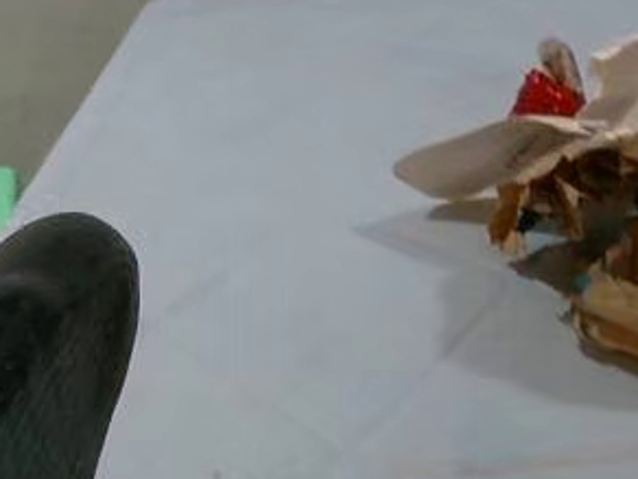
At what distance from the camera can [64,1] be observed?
93.8 cm

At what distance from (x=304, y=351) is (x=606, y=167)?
0.415ft

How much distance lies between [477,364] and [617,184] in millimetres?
78

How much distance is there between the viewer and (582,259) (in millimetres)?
351

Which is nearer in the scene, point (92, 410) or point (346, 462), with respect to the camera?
point (92, 410)

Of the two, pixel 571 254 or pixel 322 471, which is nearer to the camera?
pixel 322 471

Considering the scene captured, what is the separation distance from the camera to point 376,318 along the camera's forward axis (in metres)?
0.344

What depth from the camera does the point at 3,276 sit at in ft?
0.260

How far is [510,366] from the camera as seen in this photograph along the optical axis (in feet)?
1.009

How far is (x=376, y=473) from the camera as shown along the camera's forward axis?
0.899ft

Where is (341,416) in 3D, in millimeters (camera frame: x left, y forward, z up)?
(-8, 297, -58)

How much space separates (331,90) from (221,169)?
0.419 ft

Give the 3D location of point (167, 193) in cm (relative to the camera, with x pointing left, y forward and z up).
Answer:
(8.1, 47.9, 2.5)

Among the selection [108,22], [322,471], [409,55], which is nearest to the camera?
[322,471]

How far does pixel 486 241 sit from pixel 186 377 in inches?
5.50

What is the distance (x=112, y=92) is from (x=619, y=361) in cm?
48.1

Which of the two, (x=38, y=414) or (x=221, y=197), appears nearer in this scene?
(x=38, y=414)

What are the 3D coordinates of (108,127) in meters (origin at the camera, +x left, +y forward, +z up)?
(0.141, 0.596, 0.075)

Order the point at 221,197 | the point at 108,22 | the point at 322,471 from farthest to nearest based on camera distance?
1. the point at 108,22
2. the point at 221,197
3. the point at 322,471

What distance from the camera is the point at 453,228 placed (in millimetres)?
395

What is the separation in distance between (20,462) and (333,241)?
0.333 m

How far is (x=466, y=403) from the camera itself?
0.969 ft

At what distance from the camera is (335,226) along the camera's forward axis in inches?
16.37
